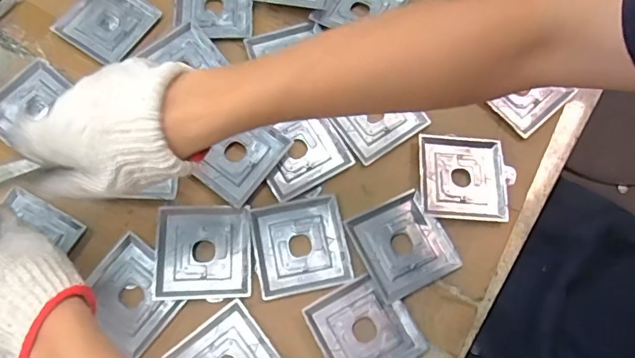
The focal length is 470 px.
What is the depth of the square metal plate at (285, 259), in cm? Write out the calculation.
Opposite edges: (254, 256), (345, 236)
Real size ≈ 9.2 cm
Size in pixels = √((345 − 254)² + (256 − 236)²) = 93 px
Distance from the camera = focal length × real size ÷ size in pixels = 470 × 9.2 ÷ 93 = 46.5 cm
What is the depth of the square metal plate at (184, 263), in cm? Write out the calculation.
Opposite edges: (155, 253), (251, 253)
Real size ≈ 9.3 cm
Size in pixels = 251 − 155 = 96 px
Distance from the camera = focal length × real size ÷ size in pixels = 470 × 9.3 ÷ 96 = 45.5 cm
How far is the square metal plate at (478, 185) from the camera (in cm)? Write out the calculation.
Opposite edges: (419, 170), (513, 170)
Real size ≈ 9.8 cm
Size in pixels = 513 − 419 = 94 px
Distance from the camera = focal length × real size ÷ size in pixels = 470 × 9.8 ÷ 94 = 49.0 cm
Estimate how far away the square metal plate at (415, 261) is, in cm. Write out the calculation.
Opposite edges: (382, 204), (425, 286)
Real size ≈ 9.2 cm
Size in pixels = √((425 − 382)² + (286 − 204)²) = 93 px
Distance from the camera = focal length × real size ÷ size in pixels = 470 × 9.2 ÷ 93 = 46.5 cm
